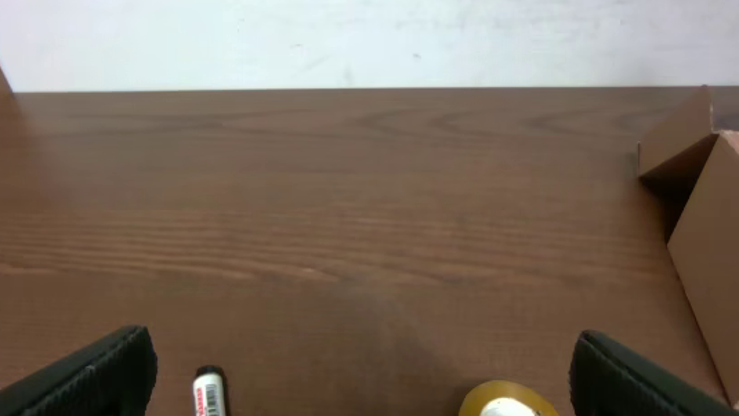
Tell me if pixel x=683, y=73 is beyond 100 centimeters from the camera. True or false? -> false
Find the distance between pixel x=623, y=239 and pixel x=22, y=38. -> approximately 75.2 centimeters
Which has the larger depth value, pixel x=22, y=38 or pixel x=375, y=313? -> pixel x=22, y=38
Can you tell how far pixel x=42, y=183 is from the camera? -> approximately 45.1 centimeters
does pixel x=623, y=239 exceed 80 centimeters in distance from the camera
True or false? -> false
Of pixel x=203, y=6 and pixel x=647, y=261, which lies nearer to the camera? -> pixel x=647, y=261
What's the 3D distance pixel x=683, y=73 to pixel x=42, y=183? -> approximately 75.7 centimeters
